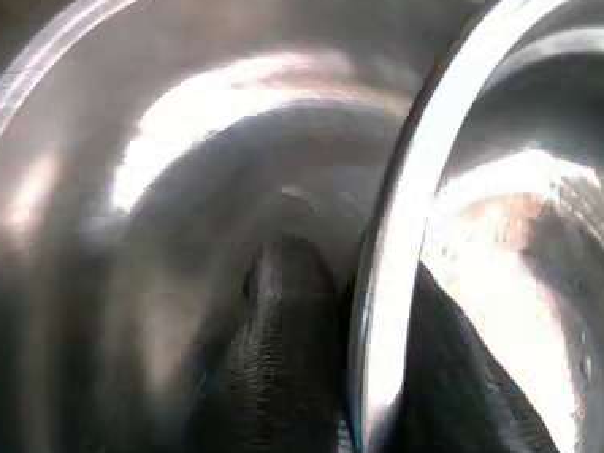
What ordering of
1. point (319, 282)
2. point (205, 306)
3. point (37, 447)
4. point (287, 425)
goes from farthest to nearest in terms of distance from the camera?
point (205, 306), point (37, 447), point (319, 282), point (287, 425)

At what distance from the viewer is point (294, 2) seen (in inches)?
5.47

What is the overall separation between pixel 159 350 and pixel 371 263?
6.4 cm

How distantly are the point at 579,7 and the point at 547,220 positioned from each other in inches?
2.19

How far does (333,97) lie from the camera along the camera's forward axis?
0.149 metres

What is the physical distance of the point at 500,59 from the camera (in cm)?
7.6

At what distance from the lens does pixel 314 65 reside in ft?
0.482

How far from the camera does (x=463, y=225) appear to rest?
129 millimetres

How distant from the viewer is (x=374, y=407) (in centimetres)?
6.3

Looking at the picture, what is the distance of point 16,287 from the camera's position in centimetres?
10.6

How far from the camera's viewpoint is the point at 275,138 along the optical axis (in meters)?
0.142

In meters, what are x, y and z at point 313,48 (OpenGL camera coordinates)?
(0.003, 0.041, -0.146)

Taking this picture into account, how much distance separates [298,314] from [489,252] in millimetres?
72

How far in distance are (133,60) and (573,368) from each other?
10.6 cm

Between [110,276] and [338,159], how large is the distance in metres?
0.056

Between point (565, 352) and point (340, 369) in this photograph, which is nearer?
point (340, 369)

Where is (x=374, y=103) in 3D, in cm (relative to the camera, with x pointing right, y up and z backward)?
(1.7, 2.9, -15.0)

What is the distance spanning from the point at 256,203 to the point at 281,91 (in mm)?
27

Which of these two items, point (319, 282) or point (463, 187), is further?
point (463, 187)

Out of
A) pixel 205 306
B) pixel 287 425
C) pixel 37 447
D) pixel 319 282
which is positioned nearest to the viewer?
pixel 287 425

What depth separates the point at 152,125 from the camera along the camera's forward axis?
0.128 meters

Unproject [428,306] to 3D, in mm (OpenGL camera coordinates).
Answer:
(14, -9, -71)

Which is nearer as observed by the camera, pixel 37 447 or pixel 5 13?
pixel 37 447
